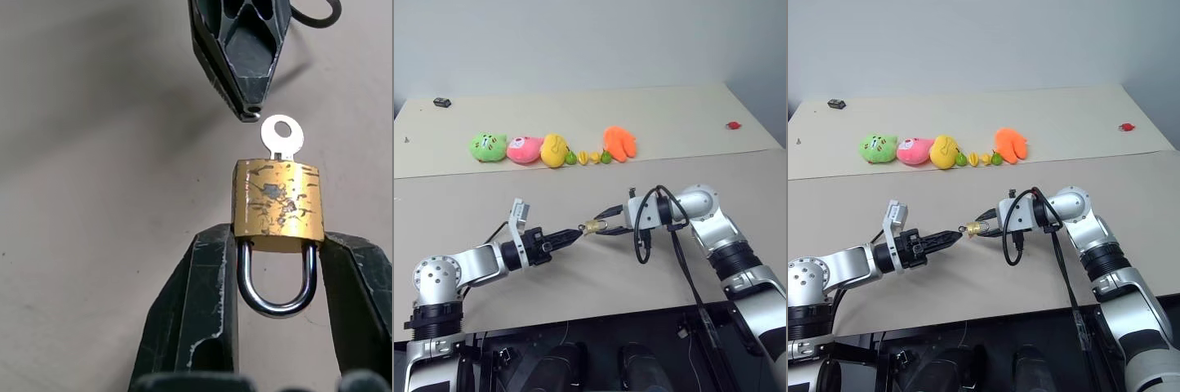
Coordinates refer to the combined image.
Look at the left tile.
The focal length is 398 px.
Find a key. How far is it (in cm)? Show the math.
Location: (280, 136)
Edge pixels: (261, 137), (303, 137)
Size in pixels = 303 − 261 = 42 px
Real size ≈ 1.3 cm
Distance = focal length × real size / size in pixels = 398 × 1.3 / 42 = 12.3 cm
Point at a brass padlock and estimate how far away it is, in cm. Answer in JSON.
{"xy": [278, 207], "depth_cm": 10.2}
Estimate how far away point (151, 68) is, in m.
0.20
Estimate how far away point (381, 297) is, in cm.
7.1
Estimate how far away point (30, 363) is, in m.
0.12
